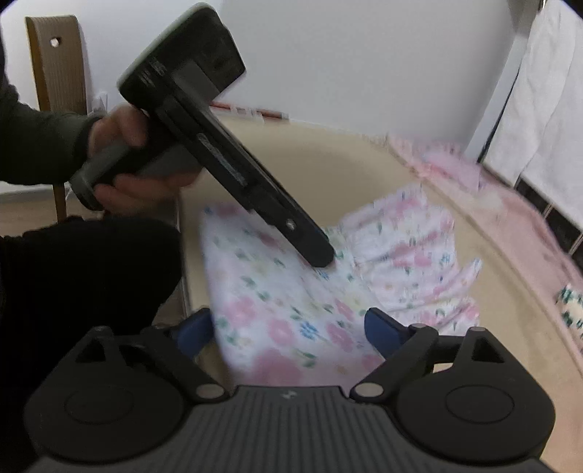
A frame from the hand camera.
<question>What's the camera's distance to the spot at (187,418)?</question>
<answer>45mm</answer>
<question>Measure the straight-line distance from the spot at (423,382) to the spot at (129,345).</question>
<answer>85mm</answer>
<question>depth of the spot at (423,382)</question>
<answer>57mm</answer>
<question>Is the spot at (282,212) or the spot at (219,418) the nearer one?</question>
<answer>The spot at (219,418)</answer>
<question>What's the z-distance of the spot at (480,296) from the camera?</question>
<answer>267mm</answer>
